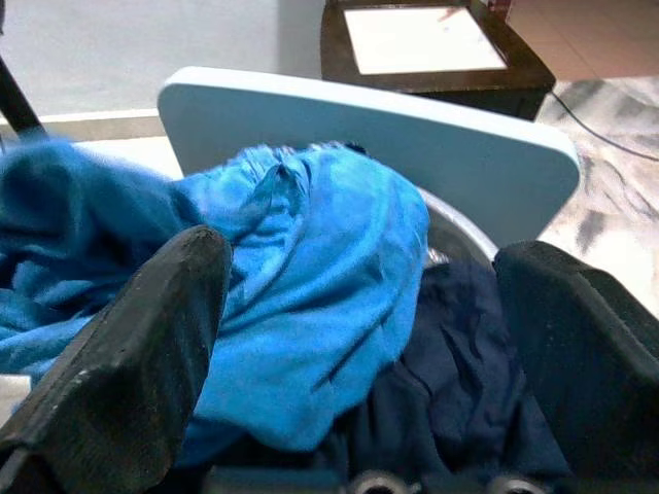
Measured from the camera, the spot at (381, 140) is 0.355 m away.
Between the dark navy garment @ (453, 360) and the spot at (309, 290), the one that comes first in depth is the spot at (309, 290).
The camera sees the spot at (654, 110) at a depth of 1.401 m.
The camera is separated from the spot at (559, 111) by 1.394 m.
